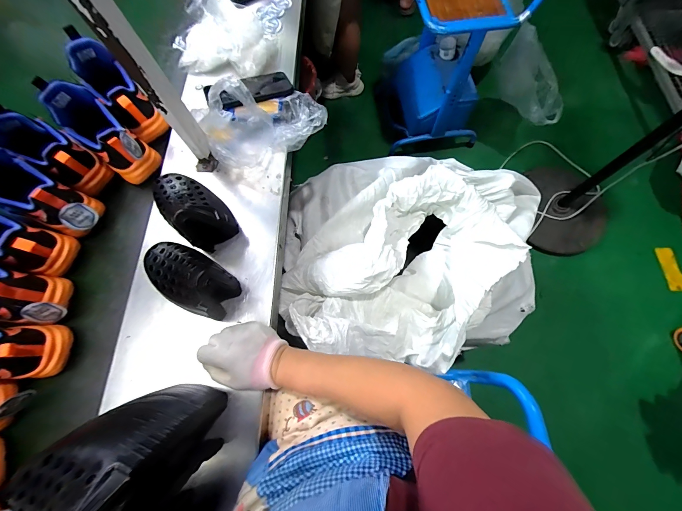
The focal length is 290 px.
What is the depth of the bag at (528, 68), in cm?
105.6
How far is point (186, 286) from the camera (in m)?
0.390
